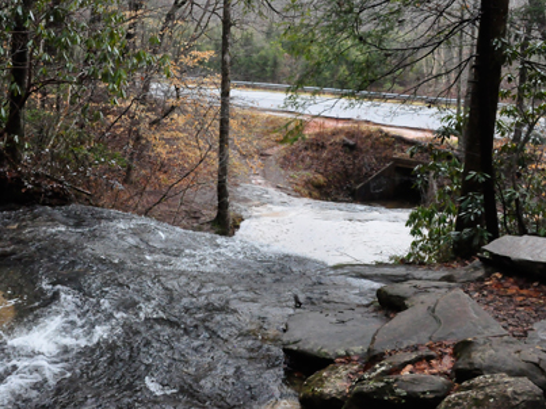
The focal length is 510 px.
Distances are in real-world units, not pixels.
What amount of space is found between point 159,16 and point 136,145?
3.67 metres

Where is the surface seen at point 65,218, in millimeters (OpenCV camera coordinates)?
(-3539, 245, 8363)

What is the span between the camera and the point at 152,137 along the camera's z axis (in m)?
13.5

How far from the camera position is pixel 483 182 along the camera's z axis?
723cm

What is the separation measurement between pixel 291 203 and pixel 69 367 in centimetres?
1345

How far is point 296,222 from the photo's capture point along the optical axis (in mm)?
15152

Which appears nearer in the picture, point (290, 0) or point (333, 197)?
point (290, 0)

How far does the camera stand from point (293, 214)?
52.6ft

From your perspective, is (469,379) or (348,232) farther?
(348,232)

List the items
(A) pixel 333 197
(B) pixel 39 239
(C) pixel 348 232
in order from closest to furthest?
(B) pixel 39 239 → (C) pixel 348 232 → (A) pixel 333 197

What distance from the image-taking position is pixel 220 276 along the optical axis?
7.08 metres

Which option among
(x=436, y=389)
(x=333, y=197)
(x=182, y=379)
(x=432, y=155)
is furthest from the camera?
(x=333, y=197)

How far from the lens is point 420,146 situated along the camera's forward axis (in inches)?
348

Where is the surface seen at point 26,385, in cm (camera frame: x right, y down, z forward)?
(-199, 146, 398)

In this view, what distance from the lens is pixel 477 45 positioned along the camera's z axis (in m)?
7.01

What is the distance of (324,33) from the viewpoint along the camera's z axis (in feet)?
24.4

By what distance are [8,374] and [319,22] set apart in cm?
597

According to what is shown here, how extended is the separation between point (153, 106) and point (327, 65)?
7279mm

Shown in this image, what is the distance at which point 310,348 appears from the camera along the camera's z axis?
14.9 feet

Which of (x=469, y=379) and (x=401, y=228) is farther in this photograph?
(x=401, y=228)

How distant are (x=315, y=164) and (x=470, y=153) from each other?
13452 millimetres

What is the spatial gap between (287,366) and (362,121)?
1787 centimetres

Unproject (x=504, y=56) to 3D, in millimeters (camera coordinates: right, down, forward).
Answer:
(2951, -1908, 6711)
